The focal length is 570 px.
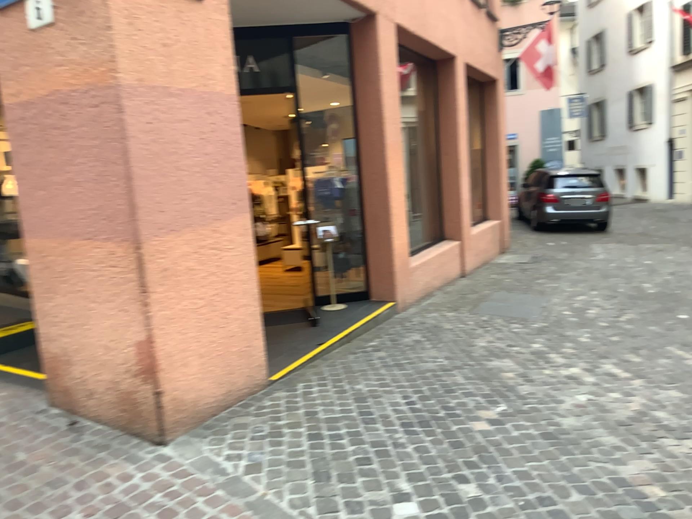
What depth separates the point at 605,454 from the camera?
9.36ft

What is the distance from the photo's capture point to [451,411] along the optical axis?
11.1 feet

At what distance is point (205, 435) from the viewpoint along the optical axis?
308 centimetres

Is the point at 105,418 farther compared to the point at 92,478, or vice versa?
the point at 105,418

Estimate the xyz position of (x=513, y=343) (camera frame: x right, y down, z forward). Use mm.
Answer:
(1482, 714, 4887)

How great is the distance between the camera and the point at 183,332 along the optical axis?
314 centimetres

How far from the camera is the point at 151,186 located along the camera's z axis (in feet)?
9.51

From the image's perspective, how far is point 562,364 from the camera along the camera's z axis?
431 cm

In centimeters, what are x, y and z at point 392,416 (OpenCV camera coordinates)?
(30, 90, 329)

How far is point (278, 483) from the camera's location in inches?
101

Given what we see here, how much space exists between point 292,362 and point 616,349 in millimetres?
2696

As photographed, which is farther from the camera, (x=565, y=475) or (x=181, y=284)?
(x=181, y=284)

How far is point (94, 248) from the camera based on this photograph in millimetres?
3016

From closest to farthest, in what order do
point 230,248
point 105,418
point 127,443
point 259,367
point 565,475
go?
point 565,475 → point 127,443 → point 105,418 → point 230,248 → point 259,367

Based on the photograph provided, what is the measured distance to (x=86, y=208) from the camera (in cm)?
297

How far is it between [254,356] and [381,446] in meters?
1.15

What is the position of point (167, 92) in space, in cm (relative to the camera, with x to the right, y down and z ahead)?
(-92, -89, 304)

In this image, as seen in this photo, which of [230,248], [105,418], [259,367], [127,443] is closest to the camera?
[127,443]

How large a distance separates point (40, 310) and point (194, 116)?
1470 mm

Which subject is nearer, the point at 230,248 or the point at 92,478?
the point at 92,478

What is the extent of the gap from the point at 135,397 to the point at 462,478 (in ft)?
5.62

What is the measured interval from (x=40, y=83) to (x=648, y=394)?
4.06 metres

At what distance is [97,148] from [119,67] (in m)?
0.42
